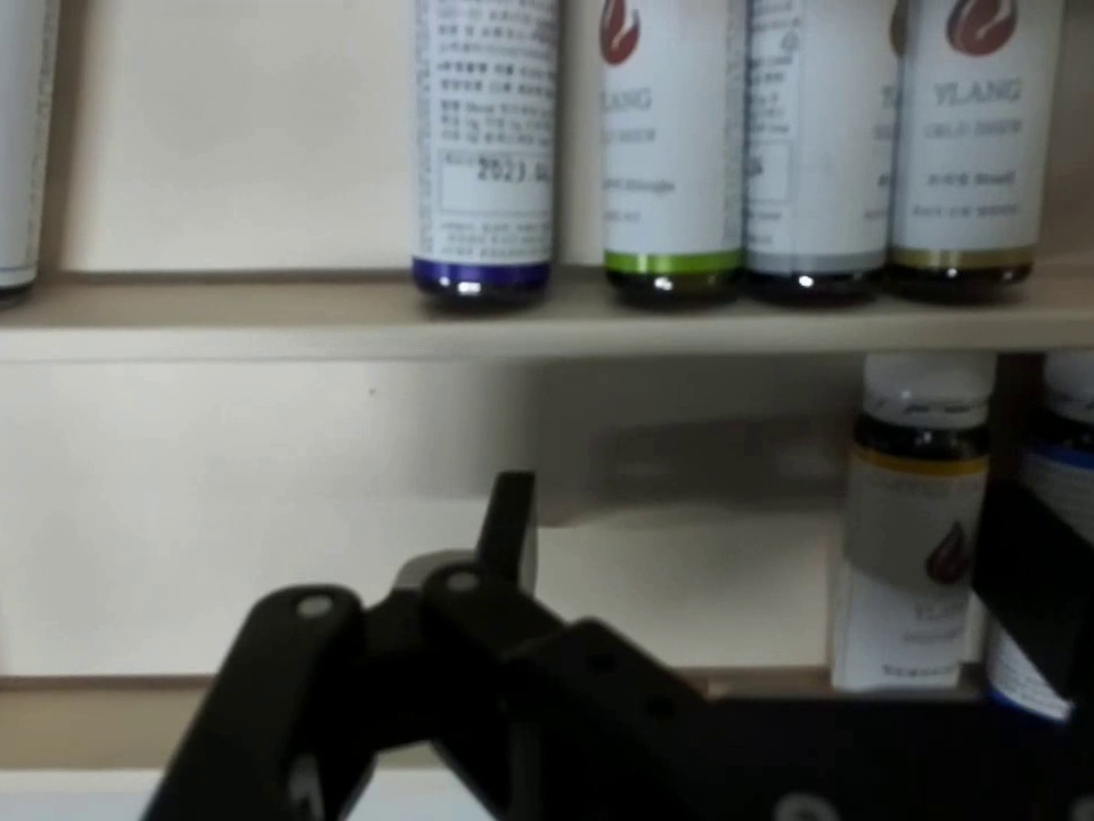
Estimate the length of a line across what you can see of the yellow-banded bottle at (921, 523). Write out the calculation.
Physical span ≈ 2.3 cm
Endpoints: (844, 514), (975, 530)
Apparent span = √((975 − 844)² + (530 − 514)²) = 132 px
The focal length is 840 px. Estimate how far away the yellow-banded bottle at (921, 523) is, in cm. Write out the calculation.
Distance = focal length × physical span / apparent span = 840 × 2.3 / 132 = 14.6 cm
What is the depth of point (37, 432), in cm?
16.6
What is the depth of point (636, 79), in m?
0.127
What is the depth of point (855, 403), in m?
0.163
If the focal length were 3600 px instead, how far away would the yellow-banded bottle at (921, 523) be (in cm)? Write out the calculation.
Distance = focal length × physical span / apparent span = 3600 × 2.3 / 132 = 62.7 cm
